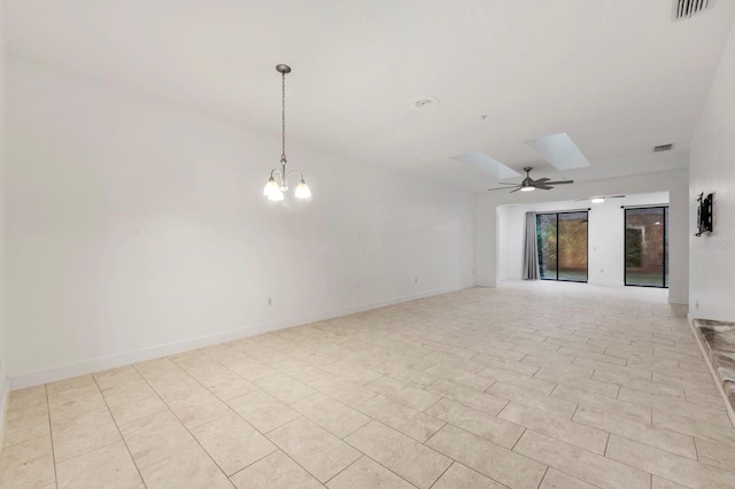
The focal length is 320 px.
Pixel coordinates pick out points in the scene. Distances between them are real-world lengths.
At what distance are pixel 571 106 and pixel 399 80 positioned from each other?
2123 millimetres

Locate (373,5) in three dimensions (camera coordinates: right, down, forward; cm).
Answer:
(4, -165, 217)

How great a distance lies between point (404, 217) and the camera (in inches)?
278

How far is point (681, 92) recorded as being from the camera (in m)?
3.36

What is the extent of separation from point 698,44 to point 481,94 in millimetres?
1689

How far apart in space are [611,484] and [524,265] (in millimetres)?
10915

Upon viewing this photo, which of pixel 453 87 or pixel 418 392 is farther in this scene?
pixel 453 87

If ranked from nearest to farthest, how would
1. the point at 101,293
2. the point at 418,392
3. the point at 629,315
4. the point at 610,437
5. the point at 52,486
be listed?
1. the point at 52,486
2. the point at 610,437
3. the point at 418,392
4. the point at 101,293
5. the point at 629,315

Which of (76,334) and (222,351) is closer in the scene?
(76,334)

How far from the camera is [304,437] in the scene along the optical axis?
2.09 metres

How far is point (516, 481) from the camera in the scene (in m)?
1.68

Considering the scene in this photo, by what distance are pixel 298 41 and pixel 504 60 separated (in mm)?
1787

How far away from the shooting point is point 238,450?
197 centimetres

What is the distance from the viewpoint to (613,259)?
9859mm

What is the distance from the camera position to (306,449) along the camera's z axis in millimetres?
1974

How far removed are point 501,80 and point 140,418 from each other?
14.0 feet

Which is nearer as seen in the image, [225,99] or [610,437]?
[610,437]

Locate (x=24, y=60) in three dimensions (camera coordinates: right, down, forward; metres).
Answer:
(-3.11, -1.67, 2.86)

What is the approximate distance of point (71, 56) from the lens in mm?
2803

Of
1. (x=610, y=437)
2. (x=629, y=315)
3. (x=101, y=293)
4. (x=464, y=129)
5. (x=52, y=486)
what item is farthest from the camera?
(x=629, y=315)

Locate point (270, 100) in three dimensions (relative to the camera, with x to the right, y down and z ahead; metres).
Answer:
(-1.09, -1.62, 3.55)

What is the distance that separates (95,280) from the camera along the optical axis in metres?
3.20

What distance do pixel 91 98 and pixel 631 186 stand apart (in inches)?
384
